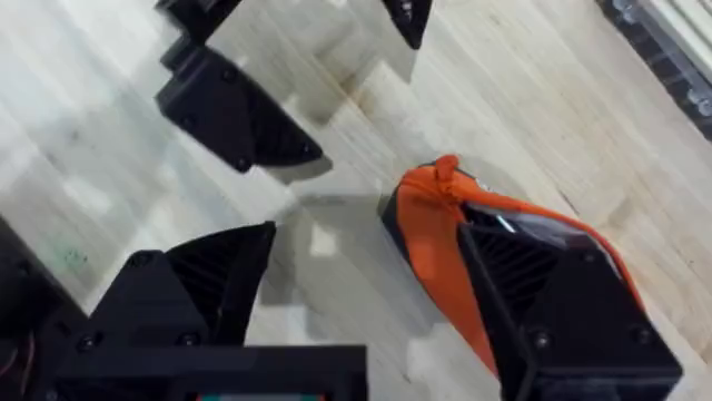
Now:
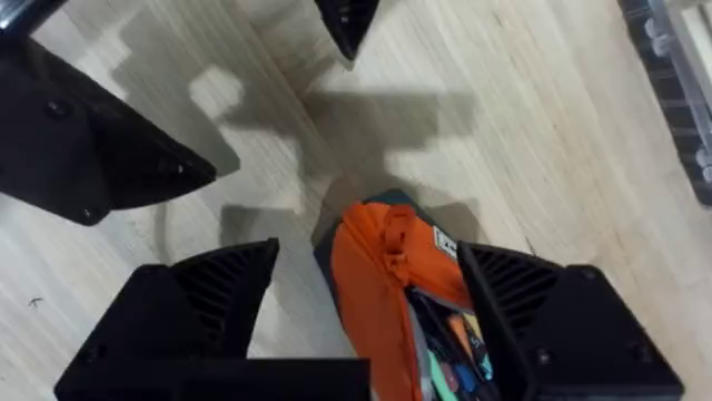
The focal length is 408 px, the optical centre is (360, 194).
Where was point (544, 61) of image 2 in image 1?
[539, 45]
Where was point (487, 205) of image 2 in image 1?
[519, 165]
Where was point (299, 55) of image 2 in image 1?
[353, 70]
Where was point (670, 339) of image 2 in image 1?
out of view
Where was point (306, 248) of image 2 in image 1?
[375, 222]
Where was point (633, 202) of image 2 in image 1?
[646, 146]
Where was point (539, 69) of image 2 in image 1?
[536, 52]
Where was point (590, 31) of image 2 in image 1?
[570, 17]
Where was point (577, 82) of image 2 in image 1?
[570, 57]
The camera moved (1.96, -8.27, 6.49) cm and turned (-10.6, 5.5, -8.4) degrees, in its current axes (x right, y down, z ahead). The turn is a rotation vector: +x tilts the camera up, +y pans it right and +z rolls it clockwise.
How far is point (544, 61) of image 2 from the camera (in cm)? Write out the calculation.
Same point in image 1: (539, 45)
Lens distortion: small
Corrected for the turn = (539, 45) rotated by (10.6, -5.5, 8.4) degrees = (533, -12)
Shift in y = -12 - 61 = -73 px
Pixels from centre = -12 - 194 = -206 px
Depth = (focal length * move down - pixels from centre * move ahead) / shift = (408 * (-8.27) - (-206) * 6.49) / (-73) = (-3374.16 - (-1336.94)) / (-73) = -2037.22 / (-73) = 27.9 cm
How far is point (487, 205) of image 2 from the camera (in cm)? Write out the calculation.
Same point in image 1: (519, 165)
Lens distortion: small
Corrected for the turn = (519, 165) rotated by (10.6, -5.5, 8.4) degrees = (487, 111)
Shift in y = 111 - 205 = -94 px
Pixels from centre = 111 - 194 = -83 px
Depth = (focal length * move down - pixels from centre * move ahead) / shift = (408 * (-8.27) - (-83) * 6.49) / (-94) = (-3374.16 - (-538.67)) / (-94) = -2835.49 / (-94) = 30.2 cm
